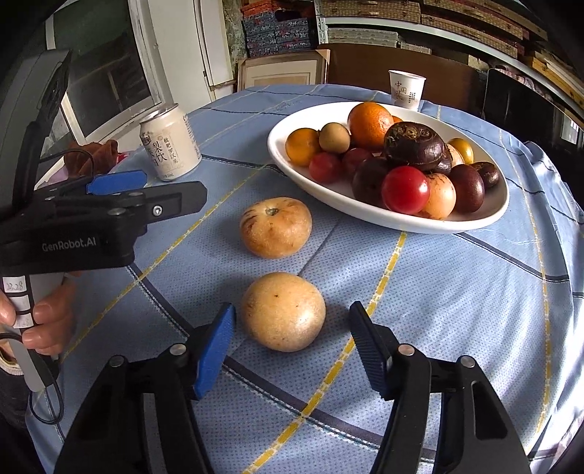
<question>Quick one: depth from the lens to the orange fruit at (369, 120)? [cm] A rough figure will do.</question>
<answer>15 cm.</answer>
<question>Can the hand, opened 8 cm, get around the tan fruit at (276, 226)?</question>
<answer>Yes.</answer>
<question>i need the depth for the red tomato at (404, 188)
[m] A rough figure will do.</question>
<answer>0.11 m.</answer>
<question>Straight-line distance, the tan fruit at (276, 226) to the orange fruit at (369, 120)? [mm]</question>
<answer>118 mm.</answer>
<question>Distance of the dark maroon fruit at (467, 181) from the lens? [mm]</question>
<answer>131 mm.</answer>
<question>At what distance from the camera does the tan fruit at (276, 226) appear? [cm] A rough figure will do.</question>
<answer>13 cm.</answer>
